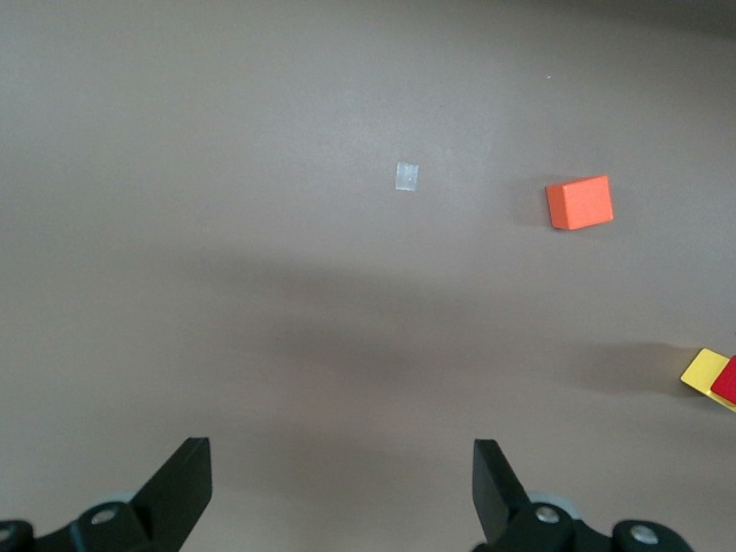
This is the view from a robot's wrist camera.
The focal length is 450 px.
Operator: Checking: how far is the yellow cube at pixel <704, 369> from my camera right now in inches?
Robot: 21.3
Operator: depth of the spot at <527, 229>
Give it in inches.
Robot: 20.7
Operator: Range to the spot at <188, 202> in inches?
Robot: 20.4
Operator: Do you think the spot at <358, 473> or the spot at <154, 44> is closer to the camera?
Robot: spot at <154, 44>
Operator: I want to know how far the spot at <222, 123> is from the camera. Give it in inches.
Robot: 19.8
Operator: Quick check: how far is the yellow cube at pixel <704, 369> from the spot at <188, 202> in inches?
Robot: 25.7
